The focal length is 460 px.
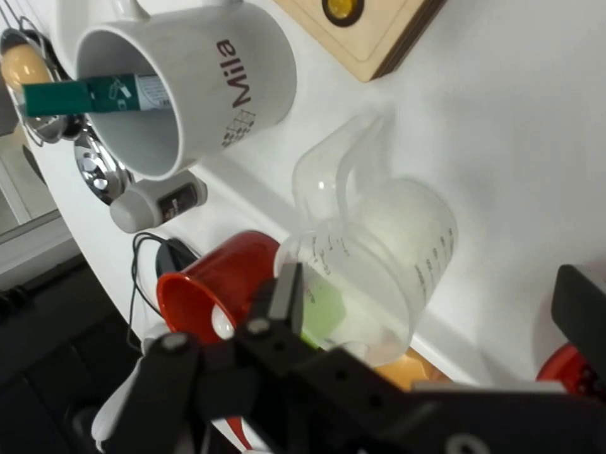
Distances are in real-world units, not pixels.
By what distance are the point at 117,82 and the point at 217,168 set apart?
0.362 feet

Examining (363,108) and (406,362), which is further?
(406,362)

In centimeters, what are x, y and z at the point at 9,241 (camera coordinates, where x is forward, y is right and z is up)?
(118.7, -71.2, -3.5)

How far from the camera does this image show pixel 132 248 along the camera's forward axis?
1.804ft

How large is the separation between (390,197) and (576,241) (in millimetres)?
99

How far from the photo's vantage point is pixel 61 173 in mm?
566

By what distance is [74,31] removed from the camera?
1.311 feet

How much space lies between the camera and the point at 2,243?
117.7 centimetres

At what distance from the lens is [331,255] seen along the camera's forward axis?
21.2 cm

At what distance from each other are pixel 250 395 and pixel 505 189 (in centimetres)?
19.0

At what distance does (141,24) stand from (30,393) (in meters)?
0.78

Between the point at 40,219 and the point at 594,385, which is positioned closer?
the point at 594,385

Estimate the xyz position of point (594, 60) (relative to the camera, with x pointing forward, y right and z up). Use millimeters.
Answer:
(193, 127, 73)

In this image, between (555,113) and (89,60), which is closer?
(555,113)

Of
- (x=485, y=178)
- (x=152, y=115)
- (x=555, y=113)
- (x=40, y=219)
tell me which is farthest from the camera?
(x=40, y=219)

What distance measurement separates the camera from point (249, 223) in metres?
0.40

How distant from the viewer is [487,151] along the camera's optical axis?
23.9 cm

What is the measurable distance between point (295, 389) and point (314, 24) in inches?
7.82

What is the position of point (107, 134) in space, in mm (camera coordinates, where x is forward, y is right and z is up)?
(283, -114, 55)

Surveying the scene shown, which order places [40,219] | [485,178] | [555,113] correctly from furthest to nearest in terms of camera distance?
[40,219] → [485,178] → [555,113]

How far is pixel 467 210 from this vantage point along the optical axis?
10.29 inches

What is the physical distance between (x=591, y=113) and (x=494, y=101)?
44 millimetres

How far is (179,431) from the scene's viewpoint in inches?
3.30
